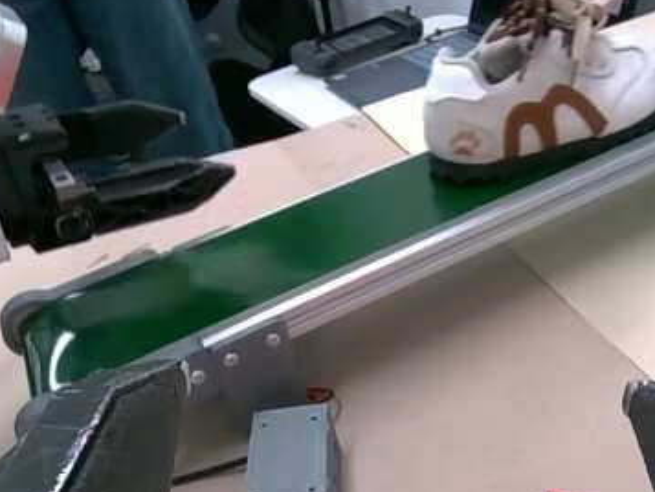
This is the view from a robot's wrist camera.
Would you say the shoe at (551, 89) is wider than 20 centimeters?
Nope
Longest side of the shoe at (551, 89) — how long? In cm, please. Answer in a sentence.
A ruler laid along the shoe at (551, 89) would read about 13.0 centimeters.
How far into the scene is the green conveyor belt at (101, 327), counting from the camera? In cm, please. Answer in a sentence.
The range from the camera to the green conveyor belt at (101, 327) is 36.7 centimeters.
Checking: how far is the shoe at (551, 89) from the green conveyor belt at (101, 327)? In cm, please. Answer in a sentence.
distance from the shoe at (551, 89) to the green conveyor belt at (101, 327) is roughly 26.7 centimeters
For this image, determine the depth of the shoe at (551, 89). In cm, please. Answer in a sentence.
The distance from the camera to the shoe at (551, 89) is 38.6 centimeters.
